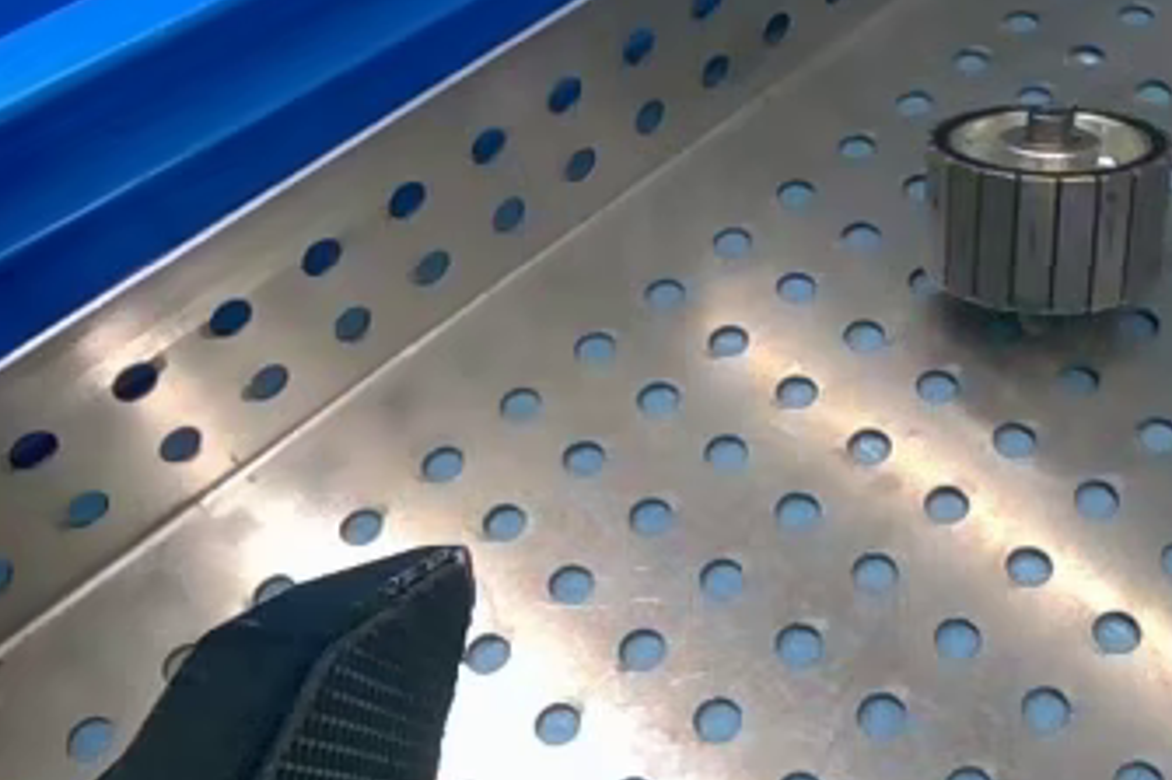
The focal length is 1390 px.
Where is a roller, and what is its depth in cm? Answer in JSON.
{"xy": [1051, 208], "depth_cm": 20.5}
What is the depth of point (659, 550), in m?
0.21
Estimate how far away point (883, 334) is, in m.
0.23
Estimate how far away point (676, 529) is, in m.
0.21
